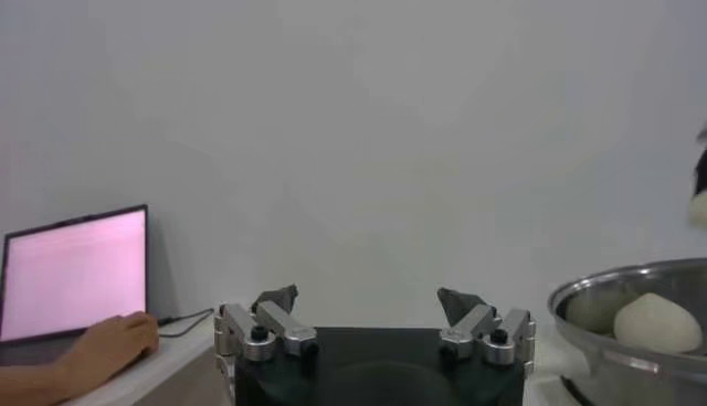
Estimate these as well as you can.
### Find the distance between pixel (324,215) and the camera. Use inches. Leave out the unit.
27.0

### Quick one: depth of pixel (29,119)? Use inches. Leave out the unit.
31.1

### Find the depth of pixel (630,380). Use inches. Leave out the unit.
10.4

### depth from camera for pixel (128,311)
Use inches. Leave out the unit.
26.8

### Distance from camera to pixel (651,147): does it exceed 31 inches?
Nope.

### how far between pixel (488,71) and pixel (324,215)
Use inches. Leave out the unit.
15.2

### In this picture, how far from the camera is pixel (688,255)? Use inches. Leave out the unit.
22.7

